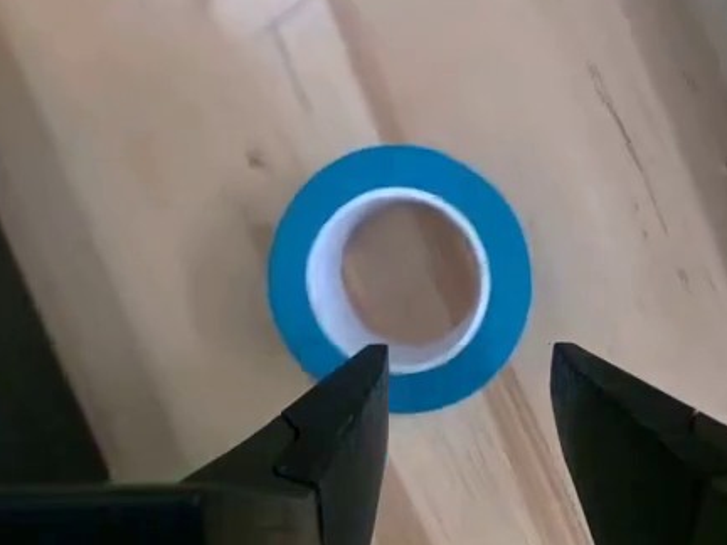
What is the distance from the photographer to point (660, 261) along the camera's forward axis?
0.131 meters

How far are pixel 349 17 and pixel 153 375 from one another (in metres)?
0.112

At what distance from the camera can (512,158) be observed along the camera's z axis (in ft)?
0.450

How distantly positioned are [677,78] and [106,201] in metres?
0.156

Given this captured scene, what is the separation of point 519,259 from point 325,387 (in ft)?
0.177

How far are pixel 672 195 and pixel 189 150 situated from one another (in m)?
0.128

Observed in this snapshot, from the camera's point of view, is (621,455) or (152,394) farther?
(152,394)

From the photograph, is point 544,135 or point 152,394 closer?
point 544,135

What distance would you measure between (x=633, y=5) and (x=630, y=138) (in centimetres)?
3.3

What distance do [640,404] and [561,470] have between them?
0.249 ft

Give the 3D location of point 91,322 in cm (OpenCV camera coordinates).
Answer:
(-7.7, 1.4, 16.5)

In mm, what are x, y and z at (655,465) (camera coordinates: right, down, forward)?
(36, 24, 64)

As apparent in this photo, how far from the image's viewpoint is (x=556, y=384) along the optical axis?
9.9cm

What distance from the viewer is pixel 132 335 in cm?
16.2

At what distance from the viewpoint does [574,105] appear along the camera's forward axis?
0.133 metres

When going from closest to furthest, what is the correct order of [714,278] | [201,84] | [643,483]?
[643,483] → [714,278] → [201,84]

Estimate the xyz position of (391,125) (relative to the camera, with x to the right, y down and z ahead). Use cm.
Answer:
(0.8, -3.9, 14.3)

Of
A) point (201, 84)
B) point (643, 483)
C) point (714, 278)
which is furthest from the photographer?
point (201, 84)

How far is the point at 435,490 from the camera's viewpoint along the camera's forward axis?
0.147 meters

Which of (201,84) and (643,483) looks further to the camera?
(201,84)

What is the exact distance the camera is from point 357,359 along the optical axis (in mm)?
98

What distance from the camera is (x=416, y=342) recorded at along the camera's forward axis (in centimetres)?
14.5

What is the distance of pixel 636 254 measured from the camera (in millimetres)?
132
